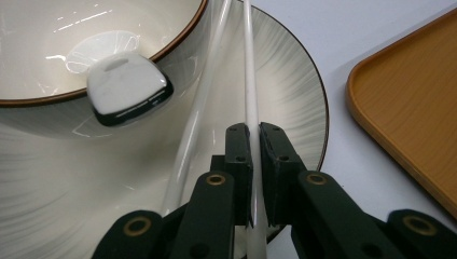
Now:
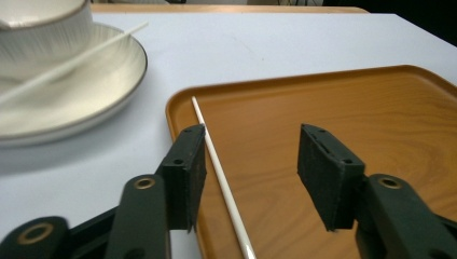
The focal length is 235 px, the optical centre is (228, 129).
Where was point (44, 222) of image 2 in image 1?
on the gripper
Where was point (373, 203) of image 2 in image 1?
on the gripper
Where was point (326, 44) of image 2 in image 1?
out of view
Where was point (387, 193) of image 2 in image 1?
on the gripper
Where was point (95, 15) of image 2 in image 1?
out of view
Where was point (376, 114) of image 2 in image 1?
out of view
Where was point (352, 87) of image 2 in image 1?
out of view
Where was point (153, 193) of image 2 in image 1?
on the gripper
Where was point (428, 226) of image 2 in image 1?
on the gripper
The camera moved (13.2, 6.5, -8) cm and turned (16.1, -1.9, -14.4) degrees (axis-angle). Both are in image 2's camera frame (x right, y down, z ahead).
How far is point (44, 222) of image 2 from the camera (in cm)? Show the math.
Same point in image 1: it moves with the camera, so can't triangulate
Estimated depth: about 5.7 cm
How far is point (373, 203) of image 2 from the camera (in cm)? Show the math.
Same point in image 1: it moves with the camera, so can't triangulate
Estimated depth: about 6.4 cm
